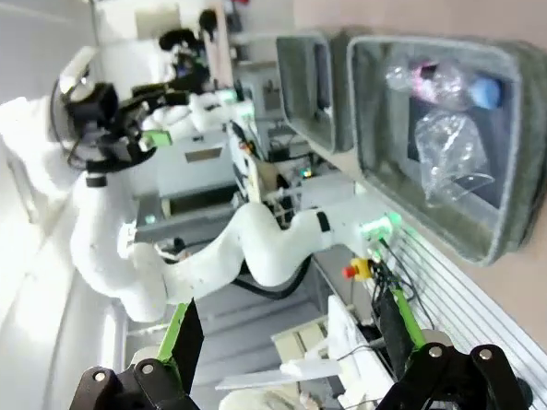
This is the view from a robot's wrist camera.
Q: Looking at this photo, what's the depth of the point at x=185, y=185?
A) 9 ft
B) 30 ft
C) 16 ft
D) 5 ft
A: C) 16 ft
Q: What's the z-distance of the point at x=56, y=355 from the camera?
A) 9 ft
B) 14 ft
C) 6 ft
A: C) 6 ft
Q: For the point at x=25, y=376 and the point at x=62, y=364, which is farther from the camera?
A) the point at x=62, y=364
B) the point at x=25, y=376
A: A) the point at x=62, y=364
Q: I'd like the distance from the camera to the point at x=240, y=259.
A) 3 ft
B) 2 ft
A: A) 3 ft
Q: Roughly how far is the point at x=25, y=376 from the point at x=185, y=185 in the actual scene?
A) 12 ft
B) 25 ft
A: A) 12 ft
